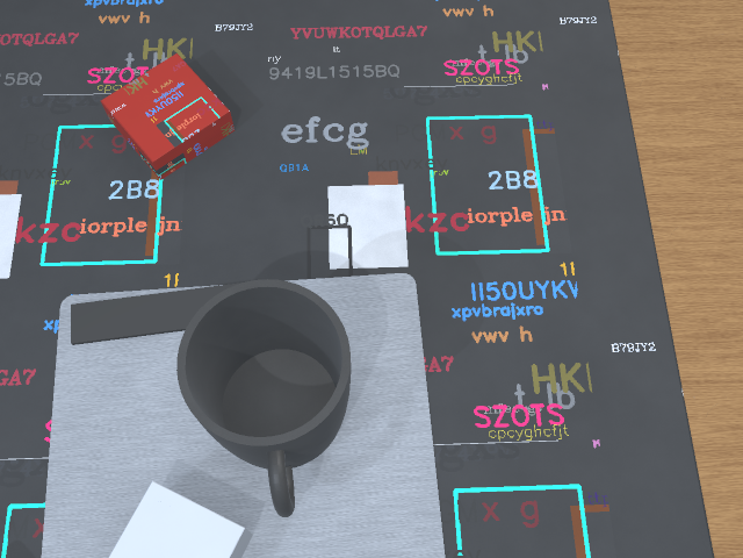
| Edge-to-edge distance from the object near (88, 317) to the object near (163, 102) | 9 cm |
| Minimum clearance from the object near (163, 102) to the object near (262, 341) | 15 cm |
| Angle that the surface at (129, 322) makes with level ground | 0° |
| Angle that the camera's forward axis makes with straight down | 23° |
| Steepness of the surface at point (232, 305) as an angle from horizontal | 90° |
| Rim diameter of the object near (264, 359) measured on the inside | 9 cm |
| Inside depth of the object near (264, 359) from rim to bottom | 10 cm |
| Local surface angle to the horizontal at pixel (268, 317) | 88° |
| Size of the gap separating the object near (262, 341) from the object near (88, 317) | 2 cm |
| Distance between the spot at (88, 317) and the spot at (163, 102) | 17 cm |
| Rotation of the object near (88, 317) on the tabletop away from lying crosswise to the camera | 8° |
